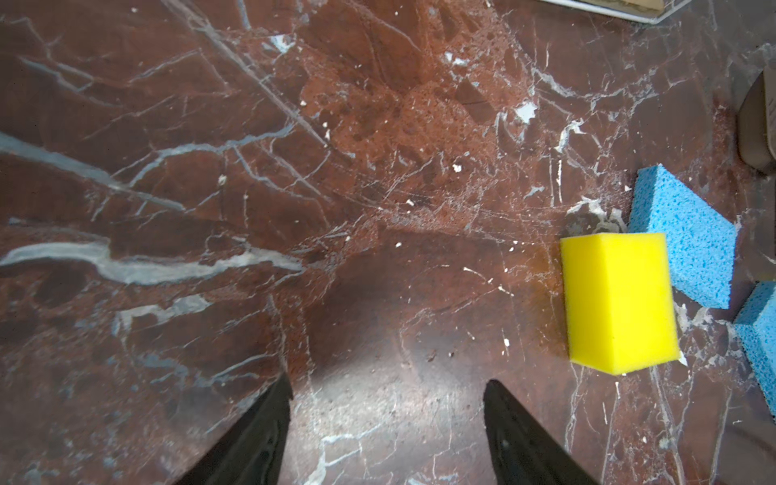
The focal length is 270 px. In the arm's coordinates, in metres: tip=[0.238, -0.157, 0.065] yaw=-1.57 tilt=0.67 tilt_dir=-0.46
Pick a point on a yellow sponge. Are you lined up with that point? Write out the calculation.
Yellow sponge: pixel (617, 302)
Where the gripper would land, going straight down: (348, 354)
Error right in the picture ≈ 0.172 m
Error up in the picture ≈ 0.023 m
Picture right, in the arm's axes = (cos(yaw), sin(yaw)) = (cos(-1.57), sin(-1.57)) = (0.001, -1.000)
Picture up, in the arm's axes = (-sin(yaw), cos(yaw)) = (1.000, 0.001)
Move = error right · picture right + error up · picture up = 0.172 · (0.001, -1.000) + 0.023 · (1.000, 0.001) = (0.023, -0.172) m
Goal = tip + move = (0.238, -0.157) + (0.023, -0.172) = (0.261, -0.329) m
Distance to move = √(0.023² + (-0.172)²) = 0.174 m
Lined up (within 0.02 m)? 0.174 ≥ 0.02, so no
